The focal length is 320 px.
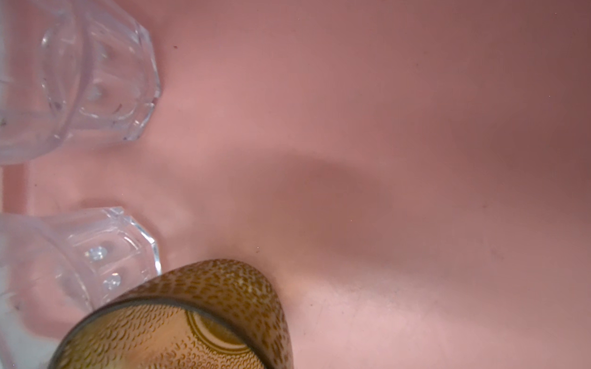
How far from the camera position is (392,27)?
142 mm

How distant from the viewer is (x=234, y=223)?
0.16m

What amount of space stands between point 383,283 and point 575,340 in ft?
0.29

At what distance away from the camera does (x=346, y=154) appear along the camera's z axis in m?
0.15

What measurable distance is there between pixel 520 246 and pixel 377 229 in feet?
0.21

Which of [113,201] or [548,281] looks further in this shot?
[113,201]

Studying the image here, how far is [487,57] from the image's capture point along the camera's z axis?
0.454 ft

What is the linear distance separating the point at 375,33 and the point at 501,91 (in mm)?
57

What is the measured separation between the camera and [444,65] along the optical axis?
5.53 inches

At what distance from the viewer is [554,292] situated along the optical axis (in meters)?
0.14

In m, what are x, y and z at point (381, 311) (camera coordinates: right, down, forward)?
(0.043, 0.060, 0.154)

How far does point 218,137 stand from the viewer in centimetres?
15.4

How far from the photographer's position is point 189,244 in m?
0.16

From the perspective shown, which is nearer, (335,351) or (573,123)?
(573,123)

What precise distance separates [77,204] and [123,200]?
0.03m

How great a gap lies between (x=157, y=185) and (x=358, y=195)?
3.97 inches

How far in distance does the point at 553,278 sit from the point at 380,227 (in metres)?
0.08

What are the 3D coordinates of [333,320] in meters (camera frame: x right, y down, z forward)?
(0.019, 0.066, 0.157)

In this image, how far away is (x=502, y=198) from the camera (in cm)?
14.2

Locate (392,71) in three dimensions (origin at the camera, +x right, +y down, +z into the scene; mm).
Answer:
(42, -44, 143)
